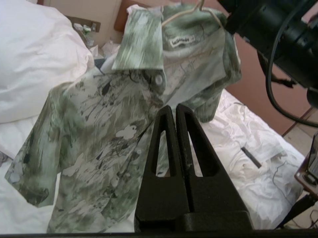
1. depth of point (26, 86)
0.87 metres
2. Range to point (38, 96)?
0.93 metres
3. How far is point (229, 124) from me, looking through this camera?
1.32 metres
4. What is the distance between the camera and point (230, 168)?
1.21 metres
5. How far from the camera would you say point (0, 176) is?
0.72 metres
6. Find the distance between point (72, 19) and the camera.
1.74 metres
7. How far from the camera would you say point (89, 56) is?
1.28 metres
